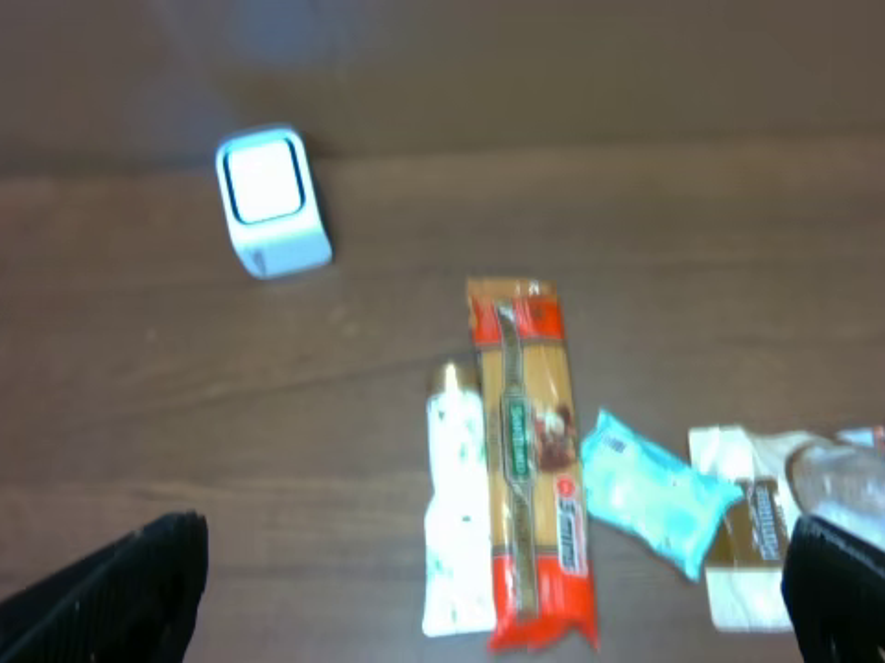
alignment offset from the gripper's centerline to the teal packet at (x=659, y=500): right by 13 centimetres / down by 25 centimetres
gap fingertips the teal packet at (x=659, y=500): 42 centimetres
